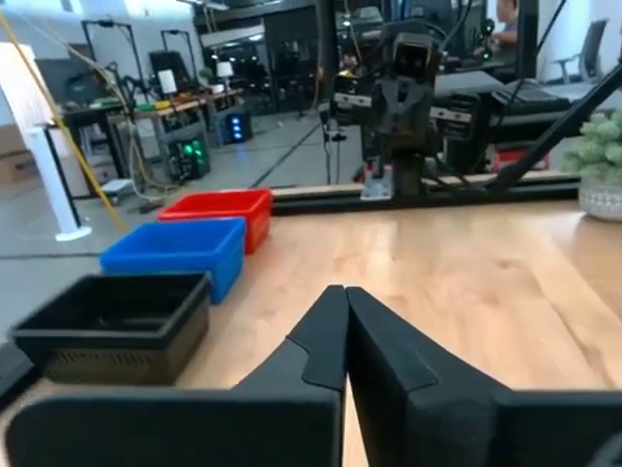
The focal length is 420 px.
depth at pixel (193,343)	0.40 m
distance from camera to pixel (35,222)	4.01 m
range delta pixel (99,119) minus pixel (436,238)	3.32 m
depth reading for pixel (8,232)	3.81 m
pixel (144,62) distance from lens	4.76 m
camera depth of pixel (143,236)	0.57 m
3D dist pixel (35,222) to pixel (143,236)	4.23 m
